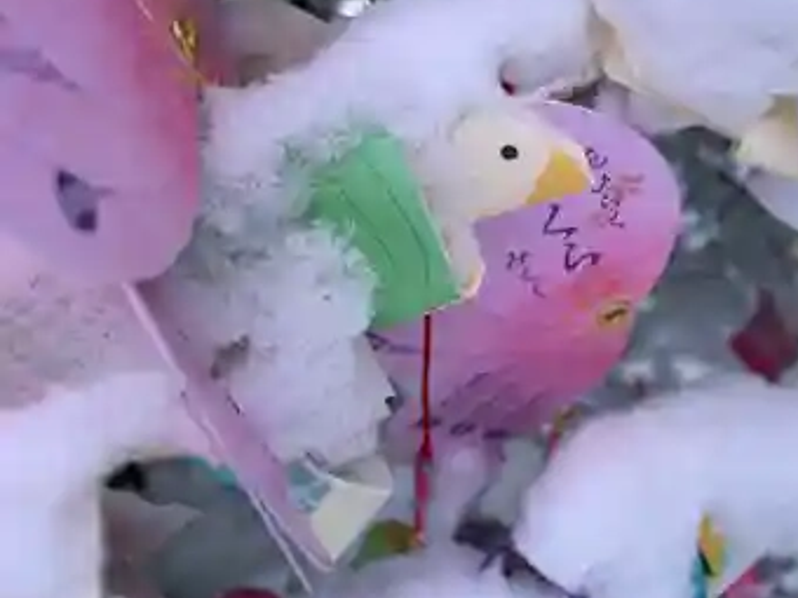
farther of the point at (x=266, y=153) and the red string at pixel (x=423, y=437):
The red string at pixel (x=423, y=437)
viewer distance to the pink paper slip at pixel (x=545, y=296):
61.1 cm
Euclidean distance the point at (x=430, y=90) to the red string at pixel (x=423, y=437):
13.3 cm
